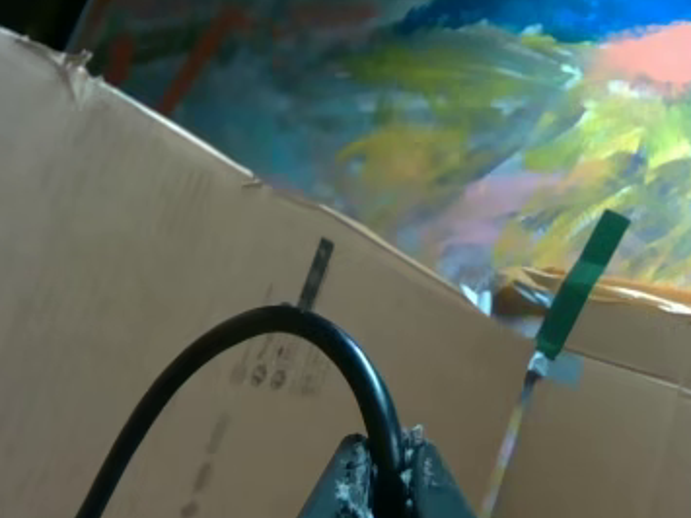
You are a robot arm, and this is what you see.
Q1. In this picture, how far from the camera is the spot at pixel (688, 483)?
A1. The depth is 87.7 centimeters.

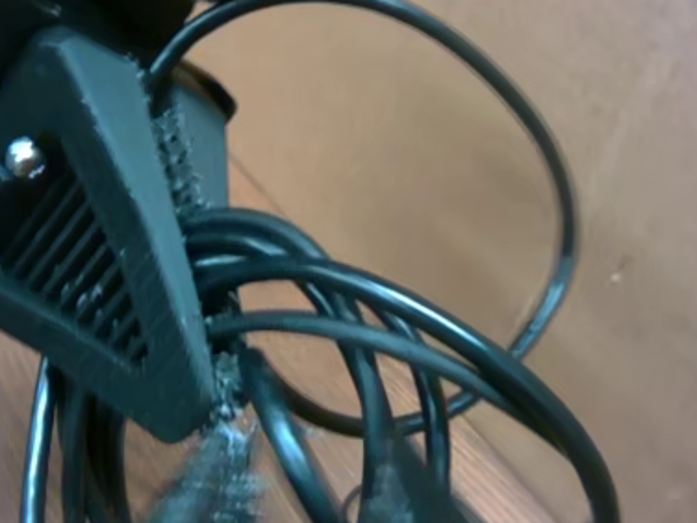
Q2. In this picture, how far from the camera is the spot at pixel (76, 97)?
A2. The depth is 10.9 centimeters.

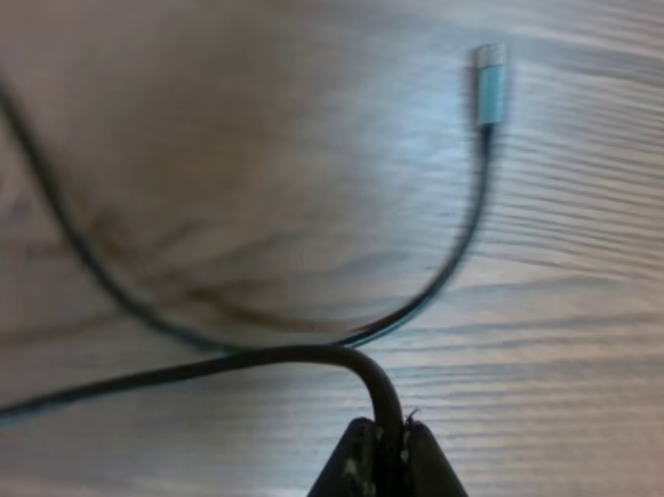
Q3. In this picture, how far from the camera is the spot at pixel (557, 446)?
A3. The depth is 24.2 centimeters.

